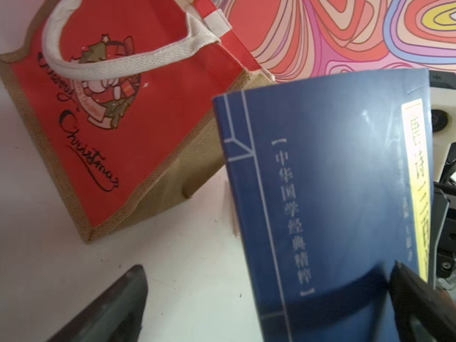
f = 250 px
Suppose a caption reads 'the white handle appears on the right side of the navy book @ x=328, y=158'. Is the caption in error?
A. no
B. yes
B
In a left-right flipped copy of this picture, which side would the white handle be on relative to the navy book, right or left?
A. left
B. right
B
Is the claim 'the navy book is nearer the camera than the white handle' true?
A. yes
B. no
A
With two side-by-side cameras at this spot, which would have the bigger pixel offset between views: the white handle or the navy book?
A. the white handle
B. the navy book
B
